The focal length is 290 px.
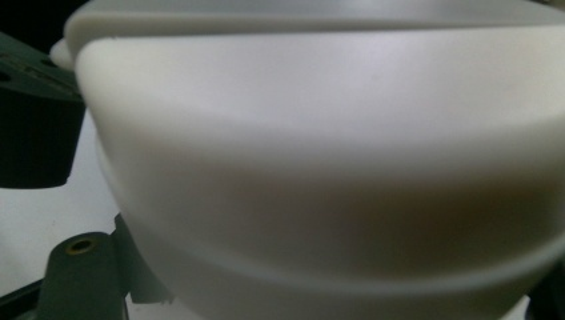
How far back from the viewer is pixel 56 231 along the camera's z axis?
153mm

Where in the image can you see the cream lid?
(320,134)

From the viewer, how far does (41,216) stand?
0.524ft

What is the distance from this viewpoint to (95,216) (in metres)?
0.161

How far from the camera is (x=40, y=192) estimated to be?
173 mm

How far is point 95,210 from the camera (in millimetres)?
165

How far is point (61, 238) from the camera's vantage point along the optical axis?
0.492 ft

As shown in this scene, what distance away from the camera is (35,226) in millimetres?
155

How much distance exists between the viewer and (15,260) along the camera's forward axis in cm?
14.0
